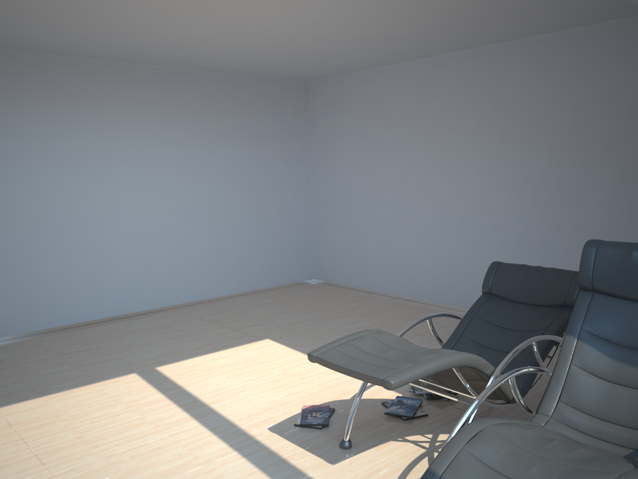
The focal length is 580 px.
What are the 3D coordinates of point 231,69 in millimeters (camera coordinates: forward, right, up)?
(7202, -1094, 2119)

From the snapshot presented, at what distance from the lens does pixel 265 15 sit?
4747 mm

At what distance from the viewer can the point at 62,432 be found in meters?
3.79

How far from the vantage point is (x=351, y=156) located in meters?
7.85

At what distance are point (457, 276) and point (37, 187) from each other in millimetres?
4713

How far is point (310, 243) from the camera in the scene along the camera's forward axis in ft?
28.2

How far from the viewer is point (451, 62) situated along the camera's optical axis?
256 inches

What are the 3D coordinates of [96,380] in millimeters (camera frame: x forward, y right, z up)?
(4753, -1831, -1155)

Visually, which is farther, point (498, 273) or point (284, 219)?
point (284, 219)

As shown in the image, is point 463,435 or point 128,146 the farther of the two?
point 128,146

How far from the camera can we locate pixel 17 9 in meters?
4.38

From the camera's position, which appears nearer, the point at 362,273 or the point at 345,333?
the point at 345,333

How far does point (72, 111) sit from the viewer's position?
20.4 ft

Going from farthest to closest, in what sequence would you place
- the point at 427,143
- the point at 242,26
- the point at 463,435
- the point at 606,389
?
the point at 427,143 > the point at 242,26 > the point at 606,389 > the point at 463,435

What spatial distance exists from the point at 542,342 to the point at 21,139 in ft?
17.3

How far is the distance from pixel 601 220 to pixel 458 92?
6.85 ft

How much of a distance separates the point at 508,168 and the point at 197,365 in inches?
147

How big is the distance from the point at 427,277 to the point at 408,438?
3.63 m

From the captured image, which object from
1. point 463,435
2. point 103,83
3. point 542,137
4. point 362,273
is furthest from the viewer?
point 362,273

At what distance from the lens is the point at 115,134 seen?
6.55 meters

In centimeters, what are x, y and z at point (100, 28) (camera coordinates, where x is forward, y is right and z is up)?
(501, -190, 183)

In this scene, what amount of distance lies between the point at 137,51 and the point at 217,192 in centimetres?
209

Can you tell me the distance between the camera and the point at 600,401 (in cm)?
283
